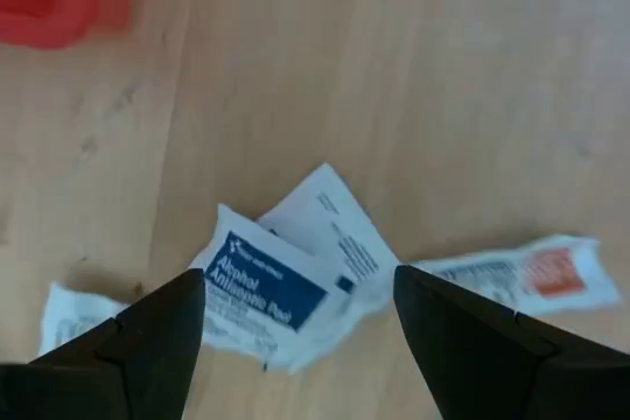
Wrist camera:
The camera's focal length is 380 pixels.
Q1. Suppose a robot drags the red tray at (42,23) a little to the left. Relative to the image, is that away from the centre or toward the centre?
A1. Away from the centre

Q2. Working left-to-right across the frame, which of the white packet at (545,278) and the small packet at (278,296) gets handled last, the small packet at (278,296) or the white packet at (545,278)?
A2. The white packet

Q3. Looking from the camera, should the label 'the white packet at (545,278) is on the right of the small packet at (278,296)' be rejected?
A3. No

